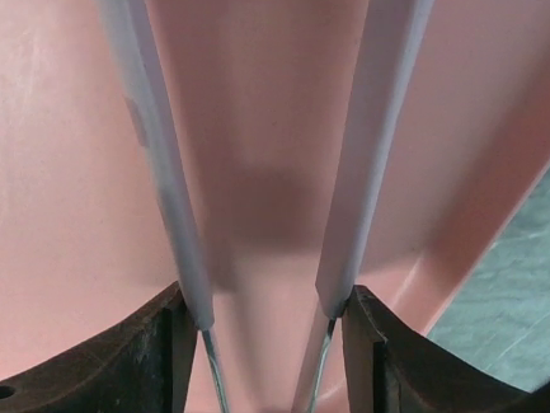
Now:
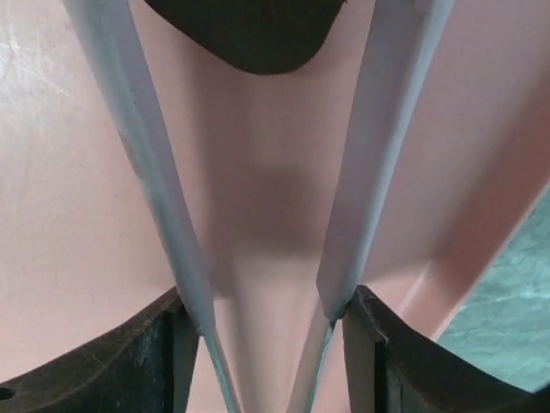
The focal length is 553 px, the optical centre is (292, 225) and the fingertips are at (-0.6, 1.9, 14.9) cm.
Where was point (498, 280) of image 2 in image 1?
[532, 213]
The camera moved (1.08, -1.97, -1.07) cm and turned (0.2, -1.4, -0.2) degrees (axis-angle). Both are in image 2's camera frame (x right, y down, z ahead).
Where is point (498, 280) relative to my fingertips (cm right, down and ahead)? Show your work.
Same point in image 1: (532, 213)
Lens distortion: small
With the camera's turn undone = (532, 213) rotated by (-0.2, 1.4, 0.2) degrees = (548, 216)
Shift in y = 216 - 280 = -64 px
Pixels from centre = 216 - 225 = -9 px
Depth = (focal length * move down - pixels from centre * move ahead) / shift = (553 * (-1.97) - (-9) * (-1.07)) / (-64) = (-1089.41 - 9.63) / (-64) = -1099.04 / (-64) = 17.2 cm
Right of the camera = (x - centre x) * depth / focal length = (498 - 292) * 17.2 / 553 = 6.4 cm
Down from the camera = (y - centre y) * depth / focal length = (280 - 225) * 17.2 / 553 = 1.7 cm
From the fingertips = (right, down, depth) - fingertips = (6.4, 1.7, 17.2) - (-0.6, 1.9, 14.9) = (7.0, -0.2, 2.3) cm
Between the fingers? no
